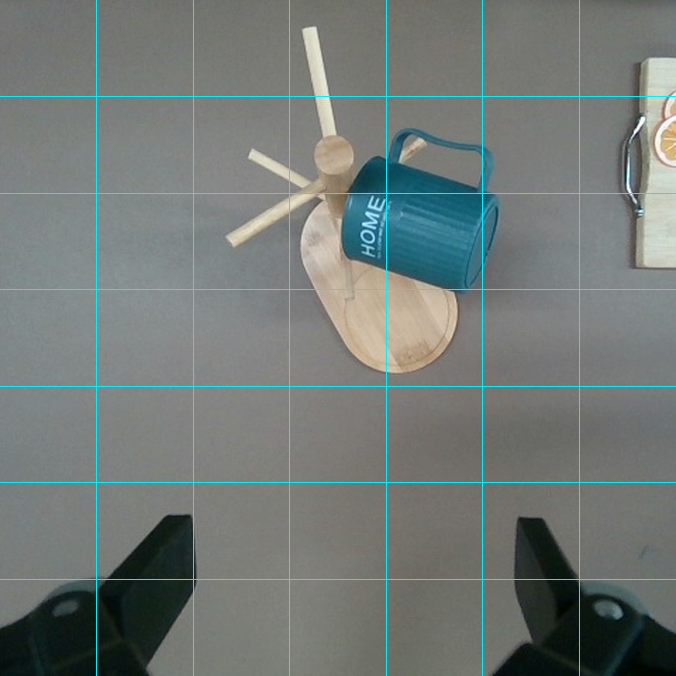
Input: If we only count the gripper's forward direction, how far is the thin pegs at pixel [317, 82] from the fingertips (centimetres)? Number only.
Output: 21.5
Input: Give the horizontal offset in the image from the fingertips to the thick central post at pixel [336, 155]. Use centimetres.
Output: left by 2.3
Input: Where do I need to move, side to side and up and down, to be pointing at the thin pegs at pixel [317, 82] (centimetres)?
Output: left by 3.7, then up by 21.7
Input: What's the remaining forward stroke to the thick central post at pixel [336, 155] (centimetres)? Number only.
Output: 18.8
